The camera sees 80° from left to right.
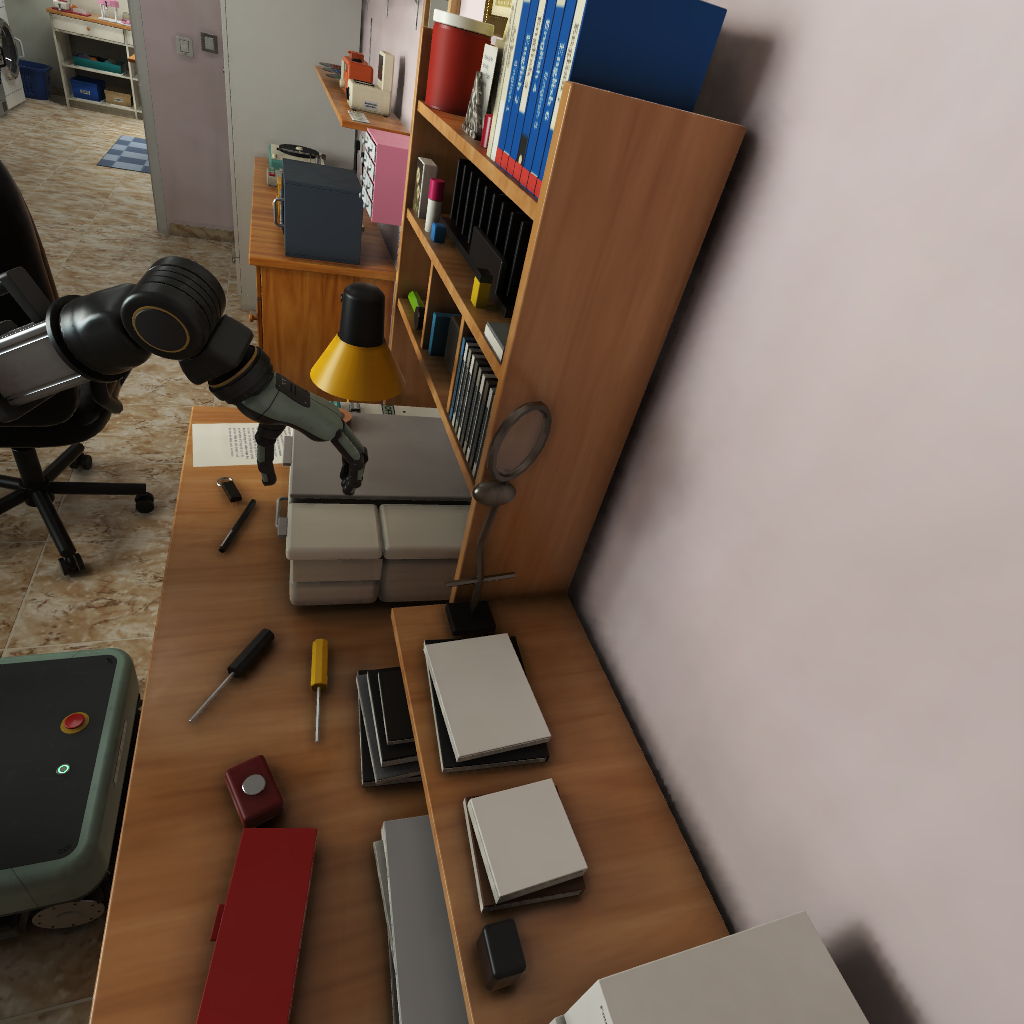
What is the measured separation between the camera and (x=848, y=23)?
0.46m

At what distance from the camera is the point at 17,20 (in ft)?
19.49

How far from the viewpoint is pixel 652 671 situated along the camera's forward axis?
0.72 meters

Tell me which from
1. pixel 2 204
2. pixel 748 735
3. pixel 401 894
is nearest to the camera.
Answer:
pixel 748 735

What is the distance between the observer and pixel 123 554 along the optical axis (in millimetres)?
1890

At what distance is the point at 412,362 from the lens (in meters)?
1.29

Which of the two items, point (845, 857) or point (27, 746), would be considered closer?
point (845, 857)

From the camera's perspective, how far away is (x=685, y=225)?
582 millimetres

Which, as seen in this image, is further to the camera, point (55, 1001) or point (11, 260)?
point (11, 260)

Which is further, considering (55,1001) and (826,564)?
(55,1001)

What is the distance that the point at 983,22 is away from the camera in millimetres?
370

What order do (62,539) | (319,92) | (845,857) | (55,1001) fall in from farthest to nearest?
1. (319,92)
2. (62,539)
3. (55,1001)
4. (845,857)

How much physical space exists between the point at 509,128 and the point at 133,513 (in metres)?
1.93

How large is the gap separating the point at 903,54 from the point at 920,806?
20.33 inches

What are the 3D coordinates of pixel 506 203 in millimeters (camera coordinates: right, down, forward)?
(-7, -411, 811)

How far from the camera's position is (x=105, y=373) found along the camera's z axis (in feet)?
1.91

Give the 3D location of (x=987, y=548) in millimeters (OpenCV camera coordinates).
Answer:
(293, 22, 375)

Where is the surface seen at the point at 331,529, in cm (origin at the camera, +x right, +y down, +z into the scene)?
(-26.2, 2.5, 88.4)

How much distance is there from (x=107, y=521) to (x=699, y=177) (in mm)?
2088

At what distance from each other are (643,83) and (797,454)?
0.34 meters

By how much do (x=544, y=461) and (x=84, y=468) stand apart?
2073mm

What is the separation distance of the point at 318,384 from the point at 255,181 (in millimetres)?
2227

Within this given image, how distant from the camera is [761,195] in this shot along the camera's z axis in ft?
1.77
